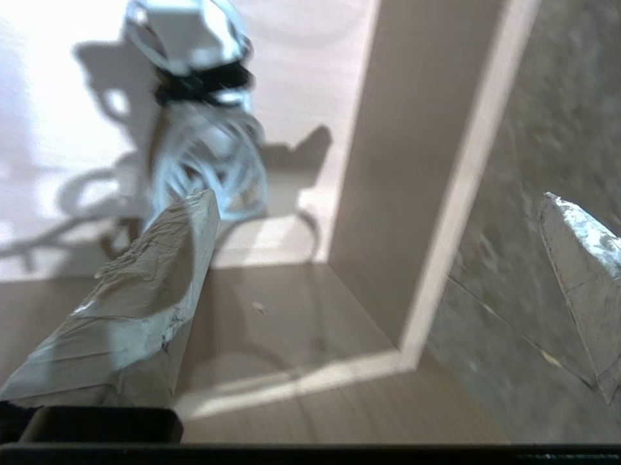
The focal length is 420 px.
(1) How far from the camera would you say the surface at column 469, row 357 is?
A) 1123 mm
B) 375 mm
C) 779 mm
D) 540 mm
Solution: B) 375 mm
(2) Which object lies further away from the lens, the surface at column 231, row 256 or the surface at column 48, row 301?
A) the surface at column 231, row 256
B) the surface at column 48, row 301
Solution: A) the surface at column 231, row 256
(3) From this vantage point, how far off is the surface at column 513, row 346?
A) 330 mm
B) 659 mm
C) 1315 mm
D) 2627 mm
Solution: A) 330 mm
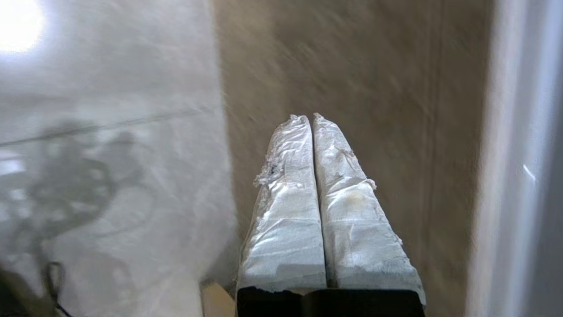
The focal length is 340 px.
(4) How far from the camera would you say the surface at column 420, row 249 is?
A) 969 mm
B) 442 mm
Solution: B) 442 mm
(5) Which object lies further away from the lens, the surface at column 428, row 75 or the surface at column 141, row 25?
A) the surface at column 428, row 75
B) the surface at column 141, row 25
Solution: B) the surface at column 141, row 25
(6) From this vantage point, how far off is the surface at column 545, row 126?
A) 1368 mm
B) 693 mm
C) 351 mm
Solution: C) 351 mm
